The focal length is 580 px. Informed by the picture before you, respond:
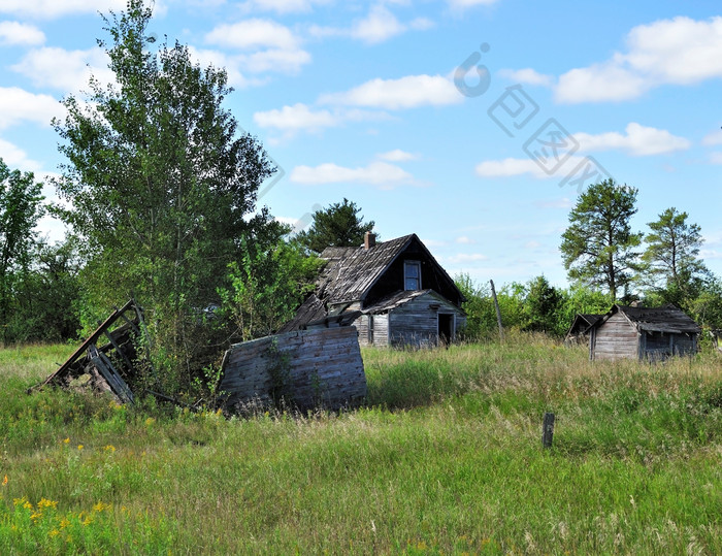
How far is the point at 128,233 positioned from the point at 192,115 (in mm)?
5566

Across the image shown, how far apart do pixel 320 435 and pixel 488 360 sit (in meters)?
9.81

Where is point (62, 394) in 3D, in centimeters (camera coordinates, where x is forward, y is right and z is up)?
(1330, -687, -268)

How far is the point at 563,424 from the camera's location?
943 cm

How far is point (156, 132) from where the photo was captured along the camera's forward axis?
16922 mm

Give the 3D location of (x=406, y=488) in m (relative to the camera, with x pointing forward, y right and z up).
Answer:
(6.39, 0.51, -2.33)

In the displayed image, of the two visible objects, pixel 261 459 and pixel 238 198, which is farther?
pixel 238 198

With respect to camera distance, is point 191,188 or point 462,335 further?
point 462,335

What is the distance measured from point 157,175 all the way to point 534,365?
12010 millimetres

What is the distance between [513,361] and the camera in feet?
56.1

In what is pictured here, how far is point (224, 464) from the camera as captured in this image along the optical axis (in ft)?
25.5

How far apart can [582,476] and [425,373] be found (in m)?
8.97

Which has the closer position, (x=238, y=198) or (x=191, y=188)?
(x=191, y=188)

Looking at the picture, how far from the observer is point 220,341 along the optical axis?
1572 centimetres

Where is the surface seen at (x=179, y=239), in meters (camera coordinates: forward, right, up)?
(16.42, -5.15, 1.08)

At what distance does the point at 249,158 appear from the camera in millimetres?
22484

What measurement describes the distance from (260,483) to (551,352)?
17.1 m

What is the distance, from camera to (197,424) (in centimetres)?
1120

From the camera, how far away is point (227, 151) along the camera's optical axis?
71.6 feet

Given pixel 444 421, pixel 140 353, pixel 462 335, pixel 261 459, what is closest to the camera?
pixel 261 459

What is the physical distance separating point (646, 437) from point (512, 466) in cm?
272

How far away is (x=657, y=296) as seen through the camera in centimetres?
4506

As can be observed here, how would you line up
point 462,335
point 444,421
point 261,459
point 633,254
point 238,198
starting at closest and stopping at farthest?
point 261,459
point 444,421
point 238,198
point 462,335
point 633,254
